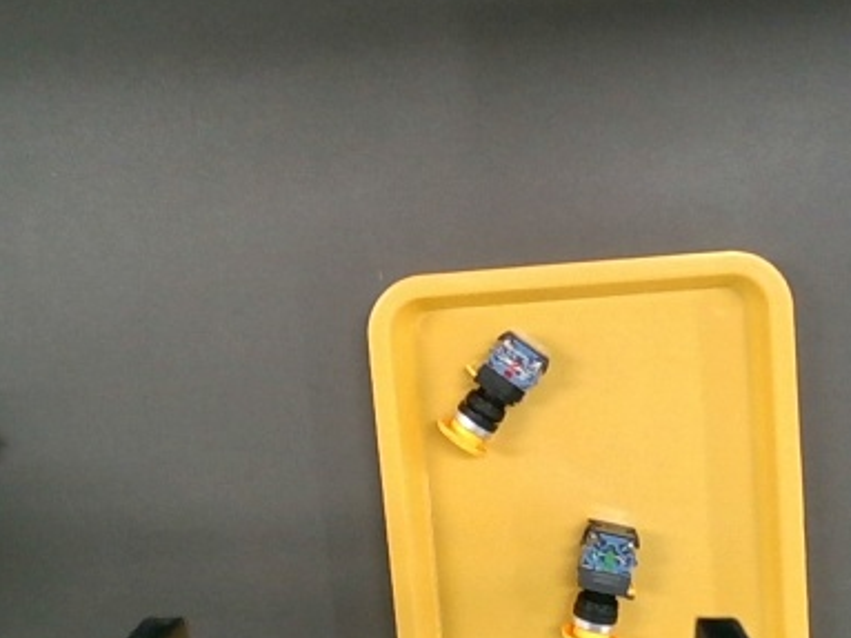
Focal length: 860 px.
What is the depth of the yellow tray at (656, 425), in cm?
55.0
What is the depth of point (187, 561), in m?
0.61
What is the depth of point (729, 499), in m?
0.56
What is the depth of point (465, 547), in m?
0.58
